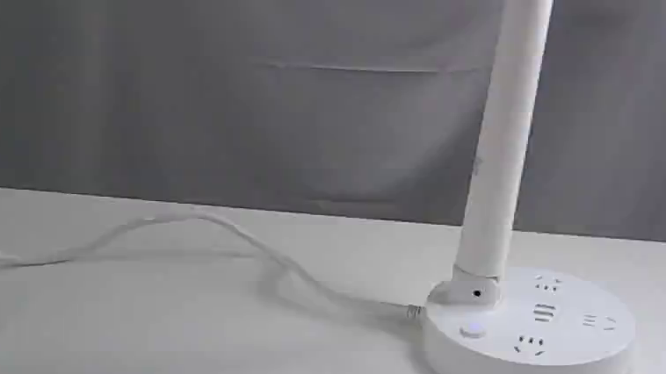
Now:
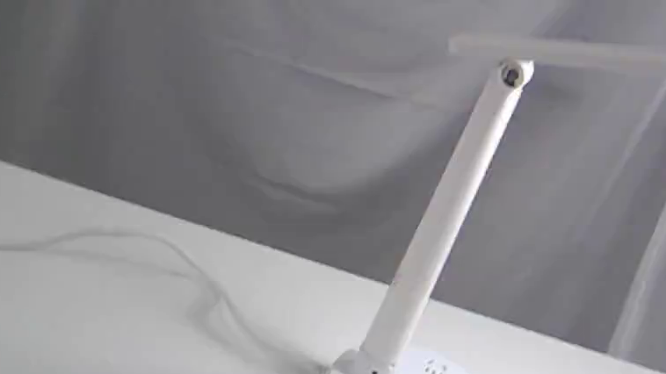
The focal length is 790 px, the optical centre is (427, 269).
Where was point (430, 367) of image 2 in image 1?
[540, 283]
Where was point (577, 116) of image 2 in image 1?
[629, 40]
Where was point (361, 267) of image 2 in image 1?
hidden
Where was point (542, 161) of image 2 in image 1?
[602, 98]
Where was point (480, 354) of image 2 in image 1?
[592, 269]
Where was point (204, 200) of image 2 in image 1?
hidden
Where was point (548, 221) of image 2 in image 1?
[624, 161]
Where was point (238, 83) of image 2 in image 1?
[271, 101]
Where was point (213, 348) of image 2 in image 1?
[289, 315]
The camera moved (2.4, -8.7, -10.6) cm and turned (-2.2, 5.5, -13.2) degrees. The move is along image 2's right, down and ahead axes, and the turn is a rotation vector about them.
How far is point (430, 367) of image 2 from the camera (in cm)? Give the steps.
Match in image 1: (540, 283)
Lens distortion: small
With the camera's turn undone = (540, 283) rotated by (2.2, -5.5, 13.2) degrees = (461, 269)
Parallax in y = 269 − 367 = -98 px
Pixels from centre = 269 − 269 = 0 px
Depth = (focal length × move down − pixels from centre × move ahead) / parallax = (790 × (-8.7) − 0 × (-10.6)) / (-98) = (-6873 − 0) / (-98) = -6873 / (-98) = 70.1 cm
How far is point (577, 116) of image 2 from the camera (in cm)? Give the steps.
Match in image 1: (629, 40)
Lens distortion: small
With the camera's turn undone = (629, 40) rotated by (2.2, -5.5, 13.2) degrees = (602, 56)
Parallax in y = 56 − 116 = -60 px
Pixels from centre = 56 − 269 = -213 px
Depth = (focal length × move down − pixels from centre × move ahead) / parallax = (790 × (-8.7) − (-213) × (-10.6)) / (-60) = (-6873 − 2257.8) / (-60) = -9130.8 / (-60) = 152.2 cm
